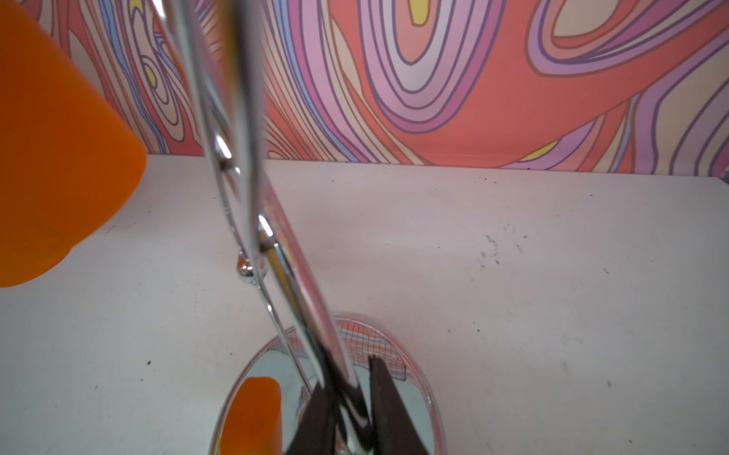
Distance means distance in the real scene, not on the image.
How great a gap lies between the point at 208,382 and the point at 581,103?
536mm

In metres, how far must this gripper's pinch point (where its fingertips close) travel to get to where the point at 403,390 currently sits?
0.117

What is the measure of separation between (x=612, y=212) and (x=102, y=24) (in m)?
0.817

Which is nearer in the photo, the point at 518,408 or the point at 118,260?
the point at 518,408

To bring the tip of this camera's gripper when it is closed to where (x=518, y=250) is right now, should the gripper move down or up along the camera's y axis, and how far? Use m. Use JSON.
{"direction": "up", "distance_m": 0.027}

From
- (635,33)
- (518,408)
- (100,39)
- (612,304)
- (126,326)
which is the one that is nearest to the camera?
(518,408)

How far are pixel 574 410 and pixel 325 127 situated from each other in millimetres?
450

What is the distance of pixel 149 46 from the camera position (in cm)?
44.6

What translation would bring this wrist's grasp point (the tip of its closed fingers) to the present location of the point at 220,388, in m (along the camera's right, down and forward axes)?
(-0.099, 0.066, 0.103)

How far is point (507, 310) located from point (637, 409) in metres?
0.089

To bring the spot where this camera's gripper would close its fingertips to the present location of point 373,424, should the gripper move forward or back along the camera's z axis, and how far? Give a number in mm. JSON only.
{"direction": "back", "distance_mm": 23}

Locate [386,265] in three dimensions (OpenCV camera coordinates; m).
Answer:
(0.039, 0.038, 0.276)

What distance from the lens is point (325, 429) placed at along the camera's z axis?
2.47 inches

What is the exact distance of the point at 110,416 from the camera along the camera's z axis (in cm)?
18.9

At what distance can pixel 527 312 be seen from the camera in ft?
0.738

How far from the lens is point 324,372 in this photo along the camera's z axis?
0.083 m

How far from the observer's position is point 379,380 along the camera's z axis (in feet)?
0.257

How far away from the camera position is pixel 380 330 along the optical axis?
0.222 metres

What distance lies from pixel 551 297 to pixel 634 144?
0.314 m

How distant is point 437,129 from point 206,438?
448 millimetres

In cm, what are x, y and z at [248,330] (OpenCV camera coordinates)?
(-9.2, 8.8, 23.2)

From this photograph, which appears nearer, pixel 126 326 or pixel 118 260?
pixel 126 326

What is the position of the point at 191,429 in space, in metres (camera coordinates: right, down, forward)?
(-0.110, 0.133, 0.178)

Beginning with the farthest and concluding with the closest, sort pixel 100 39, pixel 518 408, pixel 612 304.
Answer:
pixel 100 39 > pixel 612 304 > pixel 518 408

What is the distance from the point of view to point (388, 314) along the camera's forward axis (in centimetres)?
23.3

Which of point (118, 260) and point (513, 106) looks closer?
point (118, 260)

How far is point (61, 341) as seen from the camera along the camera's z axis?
0.240 m
